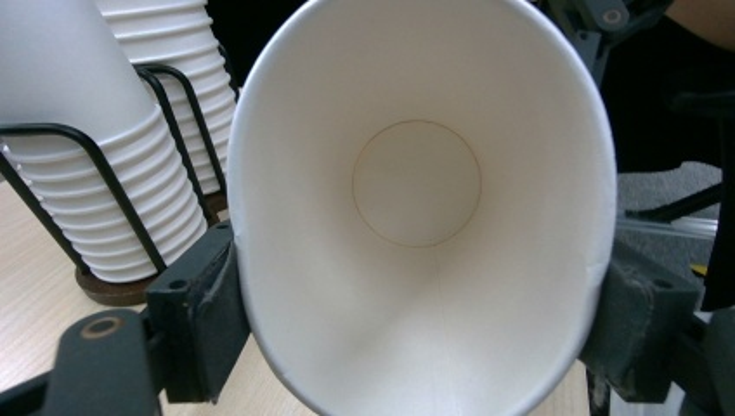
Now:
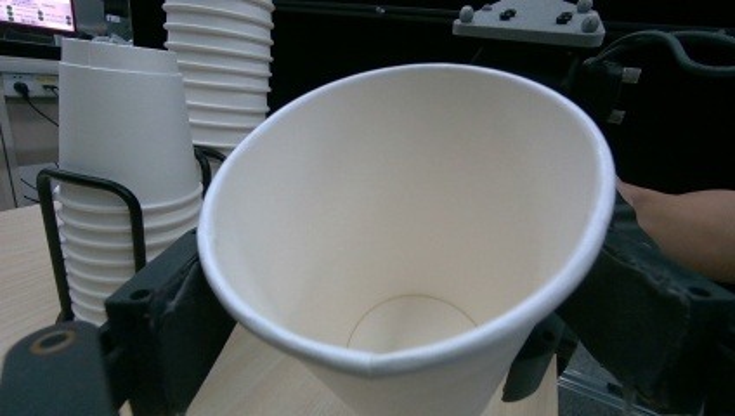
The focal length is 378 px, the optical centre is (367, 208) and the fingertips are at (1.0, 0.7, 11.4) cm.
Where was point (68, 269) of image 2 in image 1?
[60, 225]
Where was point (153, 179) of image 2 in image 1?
[99, 111]
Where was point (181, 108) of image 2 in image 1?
[101, 25]
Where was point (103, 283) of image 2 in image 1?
[96, 230]
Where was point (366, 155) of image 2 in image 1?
out of view
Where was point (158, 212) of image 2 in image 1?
[119, 145]
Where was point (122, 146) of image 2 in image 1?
[47, 82]
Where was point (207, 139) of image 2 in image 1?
[146, 54]
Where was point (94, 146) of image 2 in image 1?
[19, 89]
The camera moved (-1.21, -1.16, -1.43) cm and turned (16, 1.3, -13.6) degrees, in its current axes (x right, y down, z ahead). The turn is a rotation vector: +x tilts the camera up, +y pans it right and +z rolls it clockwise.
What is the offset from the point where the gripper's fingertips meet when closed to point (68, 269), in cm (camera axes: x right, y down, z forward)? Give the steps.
Same point in image 1: (60, 225)
Lens distortion: small
Corrected for the turn = (60, 225) rotated by (-16, -1.3, 13.6) degrees = (30, 256)
Shift in x = 30 − 68 = -38 px
Pixels from centre = 30 − 367 = -337 px
Depth = (focal length × move right − pixels from centre × move ahead) ÷ shift = (378 × (-1.21) − (-337) × (-1.43)) ÷ (-38) = (-457.38 − 481.91) ÷ (-38) = -939.29 ÷ (-38) = 24.7 cm
Right of the camera ≈ -19.8 cm
Down from the camera ≈ 4.0 cm
From the fingertips = (right, down, depth) − fingertips = (-19.8, 4.0, 24.7) − (1.0, 0.7, 11.4) = (-20.8, 3.3, 13.3) cm
Would closing now pinch that exact spot? no
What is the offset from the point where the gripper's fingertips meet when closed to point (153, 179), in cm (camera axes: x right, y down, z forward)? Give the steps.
Same point in image 1: (99, 111)
Lens distortion: small
Corrected for the turn = (99, 111) rotated by (-16, -1.3, 13.6) degrees = (118, 159)
Shift in x = 118 − 153 = -35 px
Pixels from centre = 118 − 367 = -249 px
Depth = (focal length × move right − pixels from centre × move ahead) ÷ shift = (378 × (-1.21) − (-249) × (-1.43)) ÷ (-35) = (-457.38 − 356.07) ÷ (-35) = -813.45 ÷ (-35) = 23.2 cm
Right of the camera ≈ -13.3 cm
Down from the camera ≈ -1.8 cm
From the fingertips = (right, down, depth) − fingertips = (-13.3, -1.8, 23.2) − (1.0, 0.7, 11.4) = (-14.3, -2.5, 11.8) cm
Would closing now pinch that exact spot? no
